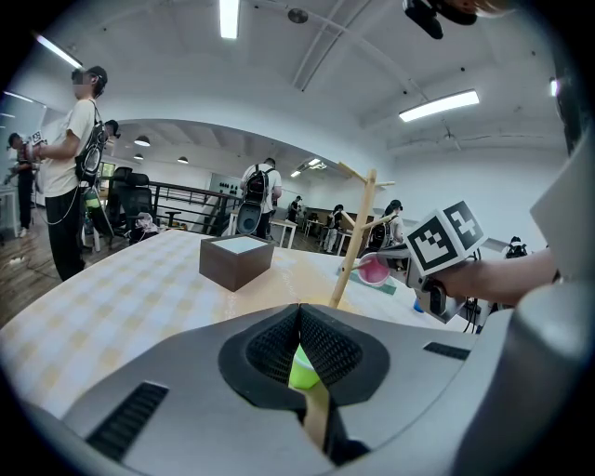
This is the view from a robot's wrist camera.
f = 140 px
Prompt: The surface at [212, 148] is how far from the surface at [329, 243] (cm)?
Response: 507.8

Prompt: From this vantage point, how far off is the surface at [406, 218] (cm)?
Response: 303.1

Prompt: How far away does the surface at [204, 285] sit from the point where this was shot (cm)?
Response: 30.1

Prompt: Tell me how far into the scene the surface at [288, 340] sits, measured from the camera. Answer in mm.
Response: 88

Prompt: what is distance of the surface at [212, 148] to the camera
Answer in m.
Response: 3.884

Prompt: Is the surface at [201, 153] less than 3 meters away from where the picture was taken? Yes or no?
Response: no

